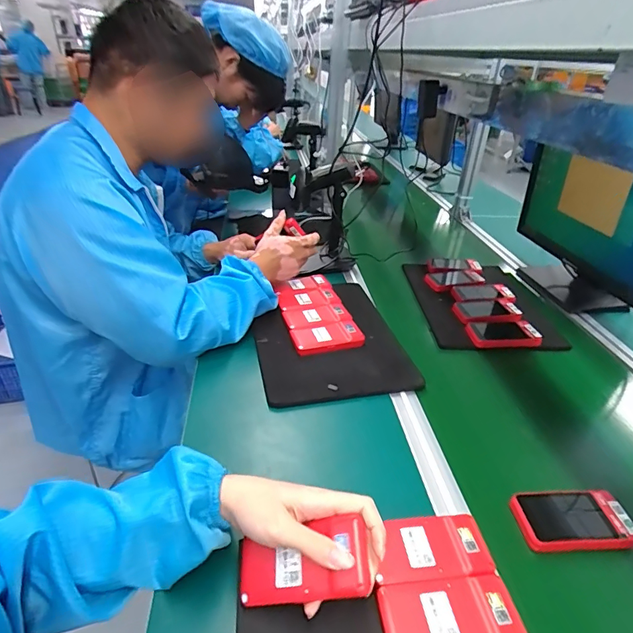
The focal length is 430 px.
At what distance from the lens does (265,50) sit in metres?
1.20

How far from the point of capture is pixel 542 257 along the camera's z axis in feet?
4.17

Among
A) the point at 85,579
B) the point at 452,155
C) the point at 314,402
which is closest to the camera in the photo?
the point at 85,579

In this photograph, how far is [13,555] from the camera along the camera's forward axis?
1.118ft

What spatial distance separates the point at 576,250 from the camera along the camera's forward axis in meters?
1.00

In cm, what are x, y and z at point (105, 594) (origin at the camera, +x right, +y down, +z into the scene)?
(-19.4, 25.6, 39.4)

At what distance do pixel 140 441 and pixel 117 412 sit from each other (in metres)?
0.08

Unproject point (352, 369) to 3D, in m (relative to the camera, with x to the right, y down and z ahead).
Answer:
(0.057, 0.084, 0.676)

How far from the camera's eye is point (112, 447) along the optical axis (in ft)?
2.76

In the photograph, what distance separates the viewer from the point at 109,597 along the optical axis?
15.48 inches

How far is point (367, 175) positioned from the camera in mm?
1609

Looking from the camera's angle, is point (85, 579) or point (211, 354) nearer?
point (85, 579)

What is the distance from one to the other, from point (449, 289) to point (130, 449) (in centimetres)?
74.8

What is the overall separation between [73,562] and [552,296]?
1017 mm

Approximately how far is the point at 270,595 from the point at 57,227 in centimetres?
54.6

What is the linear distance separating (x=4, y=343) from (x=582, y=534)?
227.9 cm

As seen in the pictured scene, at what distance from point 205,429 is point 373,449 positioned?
238mm

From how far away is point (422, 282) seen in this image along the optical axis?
38.51 inches

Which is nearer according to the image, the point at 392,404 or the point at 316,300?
the point at 392,404

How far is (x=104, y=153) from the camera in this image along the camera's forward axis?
2.244 feet

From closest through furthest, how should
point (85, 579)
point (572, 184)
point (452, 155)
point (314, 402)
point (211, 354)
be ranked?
point (85, 579) → point (314, 402) → point (211, 354) → point (572, 184) → point (452, 155)

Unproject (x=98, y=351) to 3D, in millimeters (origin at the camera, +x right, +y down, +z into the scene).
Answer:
(-392, 62, 768)

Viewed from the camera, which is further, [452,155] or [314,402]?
[452,155]
